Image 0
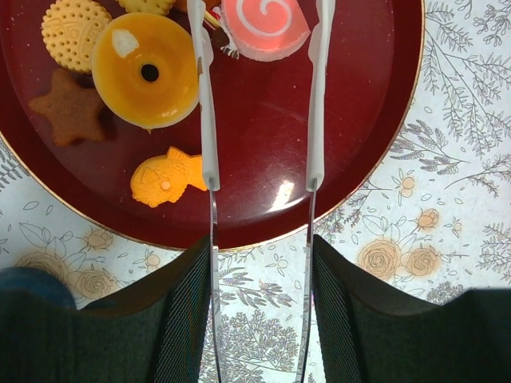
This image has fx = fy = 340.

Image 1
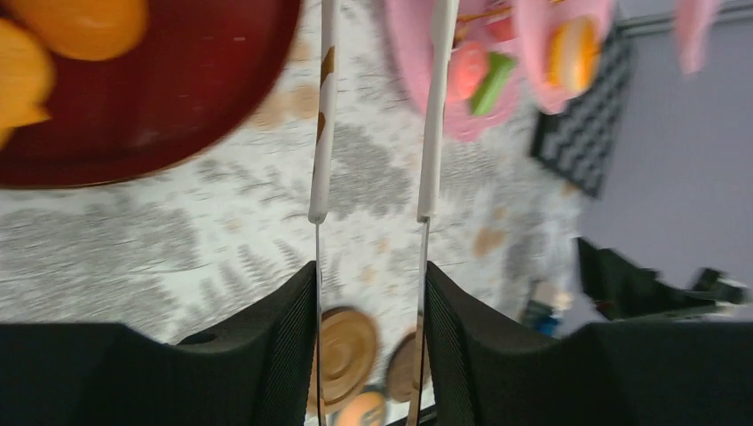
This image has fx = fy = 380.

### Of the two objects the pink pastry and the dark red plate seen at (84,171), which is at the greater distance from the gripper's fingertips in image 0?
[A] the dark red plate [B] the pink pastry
A

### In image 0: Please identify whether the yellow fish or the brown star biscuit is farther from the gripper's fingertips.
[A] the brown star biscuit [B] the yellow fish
A

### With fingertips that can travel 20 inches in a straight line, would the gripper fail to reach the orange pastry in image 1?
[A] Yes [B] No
B

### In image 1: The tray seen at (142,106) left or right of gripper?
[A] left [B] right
A

